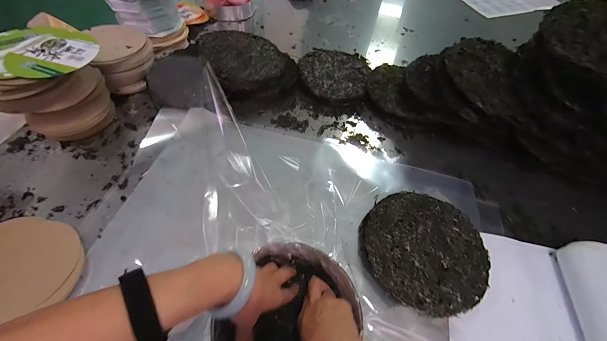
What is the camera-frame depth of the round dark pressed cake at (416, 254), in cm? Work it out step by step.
Edges: (359, 252), (488, 252)
Physical span parallel to the image plane ~ 22.4 cm
Span in the image = 488 - 359 = 129 px
Focal length ~ 270 px
Distance from the camera = focal length * physical span / span in the image = 270 * 22.4 / 129 = 46.9 cm
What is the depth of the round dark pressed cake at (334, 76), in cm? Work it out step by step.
Edges: (299, 71), (371, 71)
Physical span parallel to the image plane ~ 19.7 cm
Span in the image = 371 - 299 = 72 px
Distance from the camera = focal length * physical span / span in the image = 270 * 19.7 / 72 = 73.9 cm
